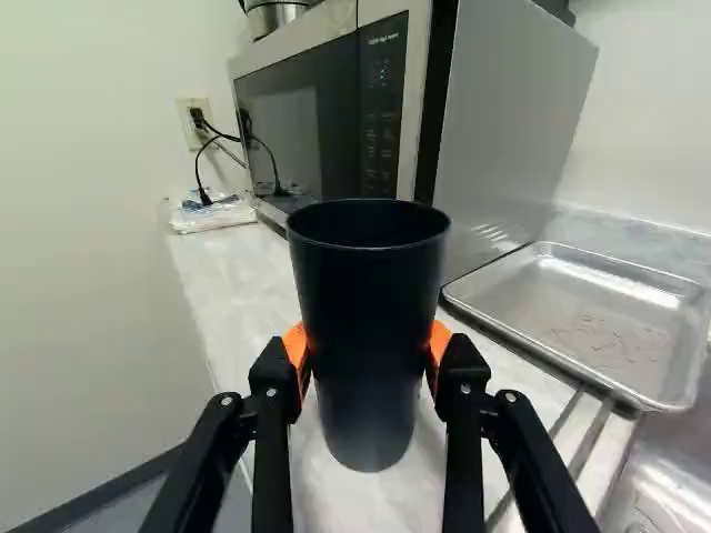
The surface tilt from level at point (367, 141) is 90 deg.
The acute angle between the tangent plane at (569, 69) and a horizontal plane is 89 deg.
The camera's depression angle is 27 deg.
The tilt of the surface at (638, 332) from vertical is 88 deg.
